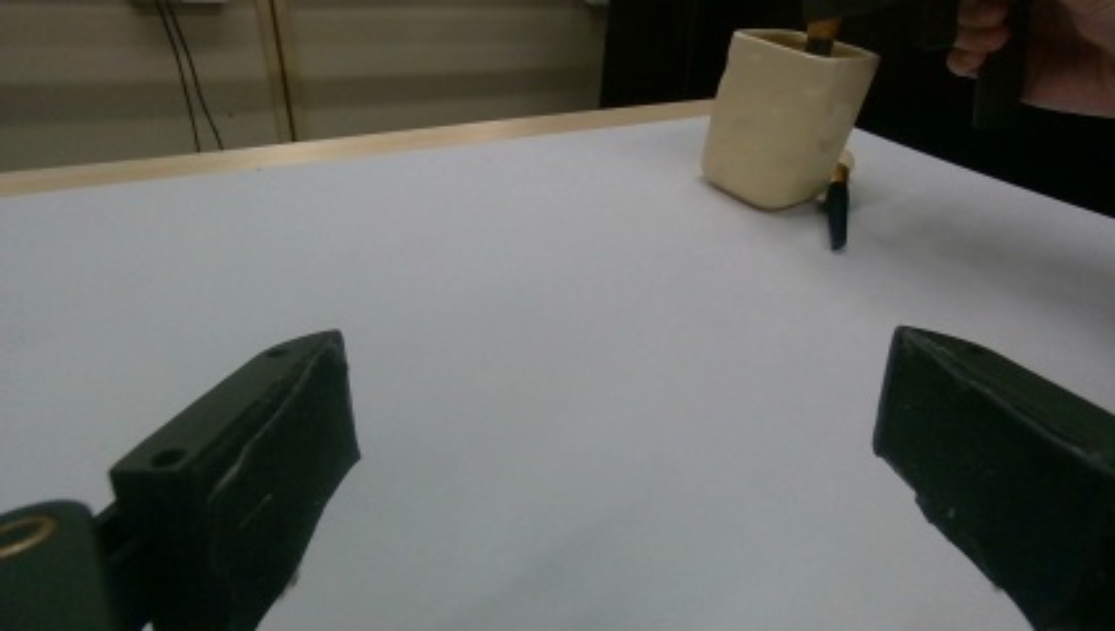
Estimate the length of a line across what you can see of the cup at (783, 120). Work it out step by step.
Physical span ≈ 9.6 cm
Opposite edges: (713, 100), (845, 139)
Apparent span = √((845 - 713)² + (139 - 100)²) = 138 px
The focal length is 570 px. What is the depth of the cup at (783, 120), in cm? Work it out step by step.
Depth = focal length × physical span / apparent span = 570 × 9.6 / 138 = 39.7 cm
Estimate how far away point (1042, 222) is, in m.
0.468
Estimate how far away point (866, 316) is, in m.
0.320
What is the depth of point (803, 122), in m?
0.376
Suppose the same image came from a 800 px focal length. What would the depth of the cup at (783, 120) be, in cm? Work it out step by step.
Depth = focal length × physical span / apparent span = 800 × 9.6 / 138 = 55.7 cm
